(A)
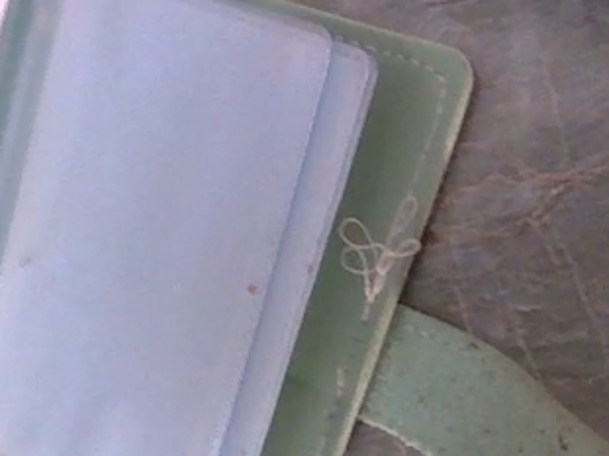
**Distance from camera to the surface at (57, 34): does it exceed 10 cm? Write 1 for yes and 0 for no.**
1

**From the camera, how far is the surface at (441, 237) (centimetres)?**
12.7 cm or so.

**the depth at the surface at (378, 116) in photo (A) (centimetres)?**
The camera is 12.9 cm from the surface at (378, 116) in photo (A).

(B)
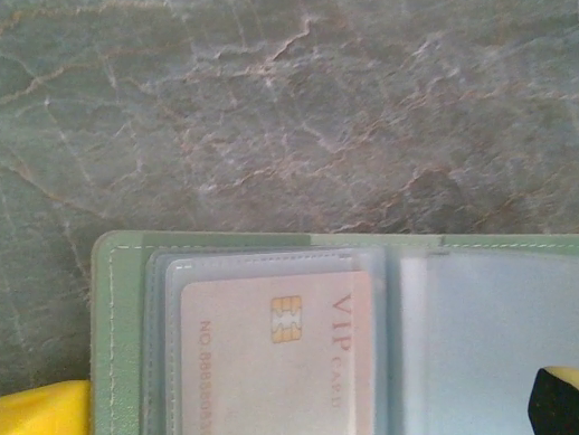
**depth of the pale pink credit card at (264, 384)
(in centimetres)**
10.6 cm from the camera.

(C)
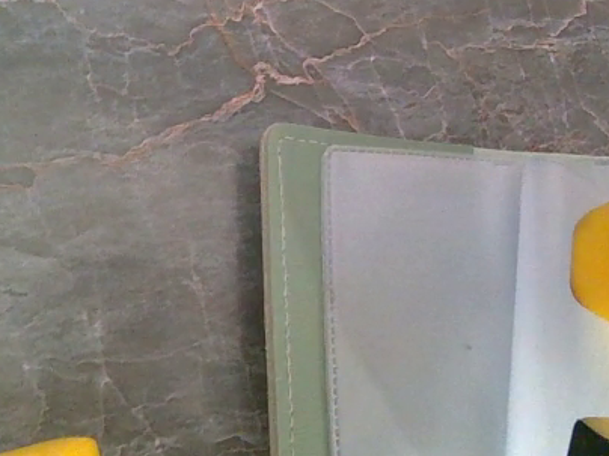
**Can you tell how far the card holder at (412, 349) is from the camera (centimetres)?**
13.4 cm from the camera.

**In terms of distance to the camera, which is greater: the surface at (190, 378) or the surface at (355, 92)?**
The surface at (355, 92), it's more distant.

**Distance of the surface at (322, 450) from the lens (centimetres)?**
12.5 cm.

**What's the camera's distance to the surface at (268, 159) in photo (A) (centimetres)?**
It's roughly 12.6 cm from the lens.

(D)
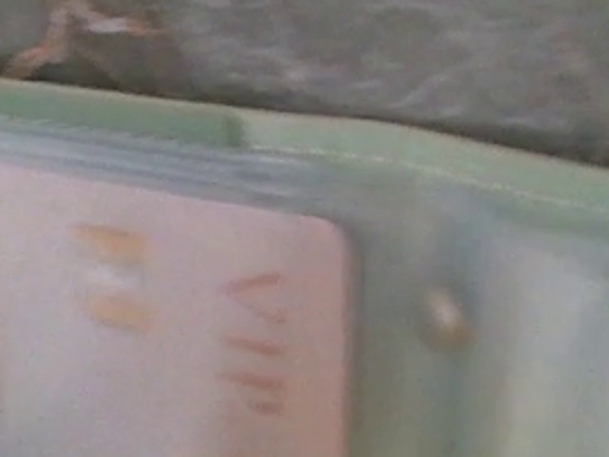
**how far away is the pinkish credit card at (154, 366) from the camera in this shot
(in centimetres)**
About 9.9 cm from the camera.

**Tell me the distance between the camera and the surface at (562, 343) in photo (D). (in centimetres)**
Approximately 7.6 cm.

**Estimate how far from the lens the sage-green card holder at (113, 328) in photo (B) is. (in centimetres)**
The sage-green card holder at (113, 328) in photo (B) sits about 10.5 cm away.

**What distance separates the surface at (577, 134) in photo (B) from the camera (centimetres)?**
Looks like 17.5 cm.

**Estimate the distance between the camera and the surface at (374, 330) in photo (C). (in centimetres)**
I'd estimate 13.2 cm.

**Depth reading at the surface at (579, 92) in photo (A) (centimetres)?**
Approximately 11.8 cm.

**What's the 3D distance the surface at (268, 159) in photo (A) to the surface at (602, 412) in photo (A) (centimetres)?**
Looks like 6.7 cm.

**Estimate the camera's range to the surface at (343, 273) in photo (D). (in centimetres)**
Its depth is about 8.4 cm.

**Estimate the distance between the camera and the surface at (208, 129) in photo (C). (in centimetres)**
Close to 13.3 cm.

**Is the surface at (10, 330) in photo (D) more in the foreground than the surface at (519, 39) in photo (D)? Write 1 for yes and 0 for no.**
0

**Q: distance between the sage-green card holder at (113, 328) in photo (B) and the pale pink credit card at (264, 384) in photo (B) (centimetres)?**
Estimated: 3.8 cm.

